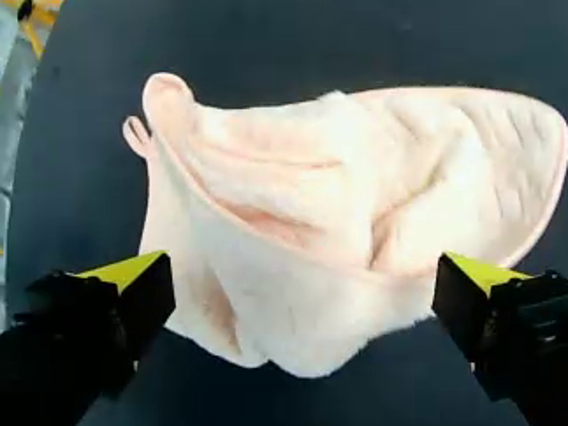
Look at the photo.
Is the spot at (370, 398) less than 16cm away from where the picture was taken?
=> No
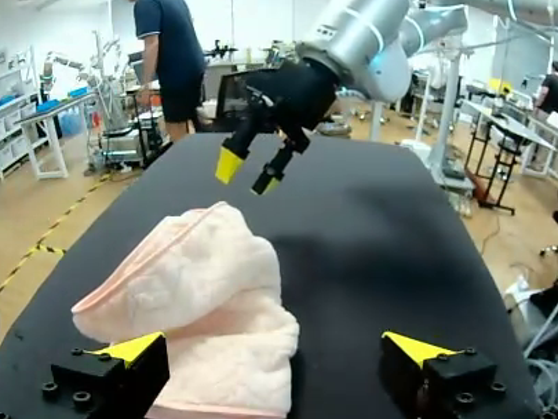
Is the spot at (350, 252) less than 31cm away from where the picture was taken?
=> No
